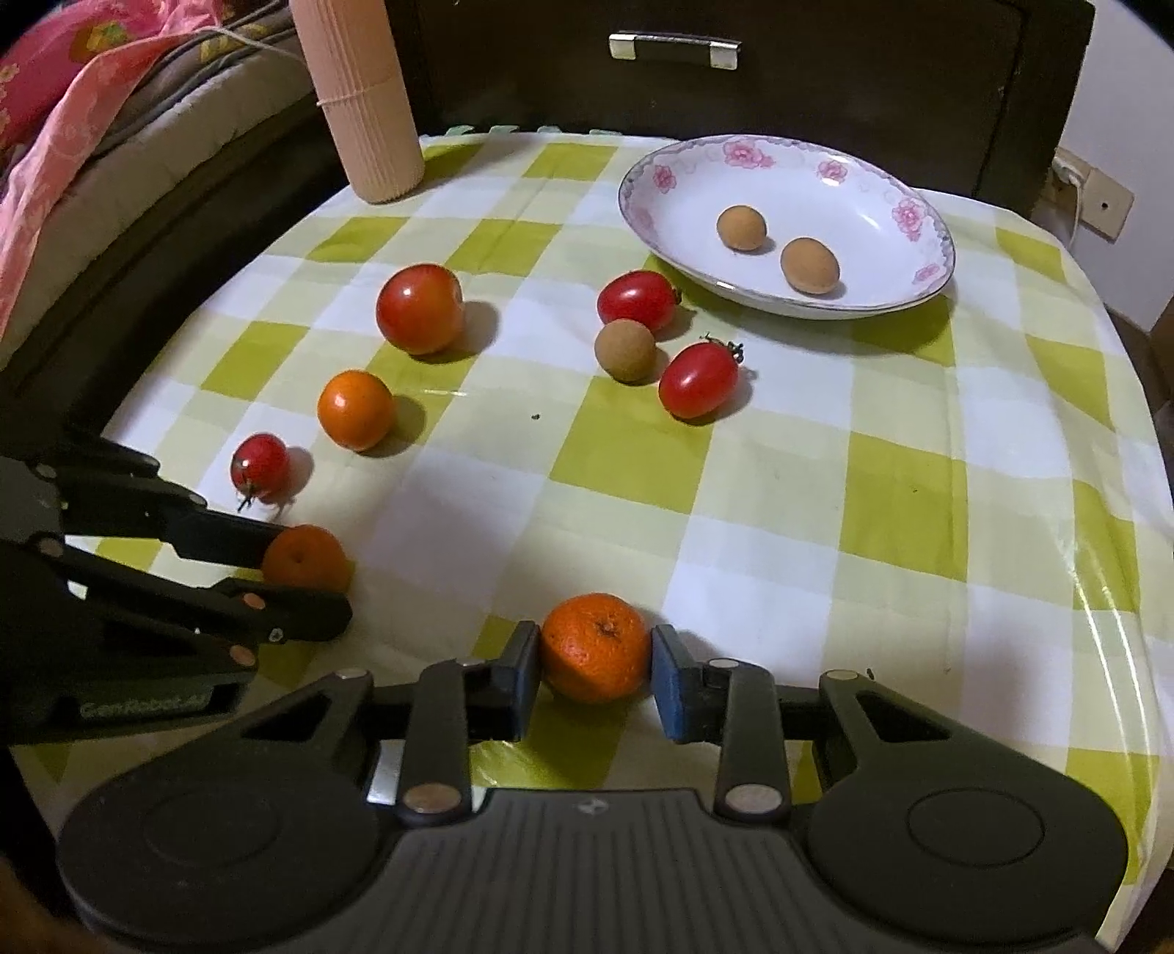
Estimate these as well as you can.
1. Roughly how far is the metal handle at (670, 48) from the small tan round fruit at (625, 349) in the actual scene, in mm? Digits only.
255
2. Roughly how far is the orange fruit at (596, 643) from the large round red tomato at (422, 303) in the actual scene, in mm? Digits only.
170
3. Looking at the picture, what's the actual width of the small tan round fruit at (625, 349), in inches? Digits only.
1.0
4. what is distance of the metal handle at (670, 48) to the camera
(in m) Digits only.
0.269
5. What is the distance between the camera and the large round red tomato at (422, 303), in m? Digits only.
0.221
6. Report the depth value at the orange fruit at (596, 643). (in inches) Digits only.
5.2
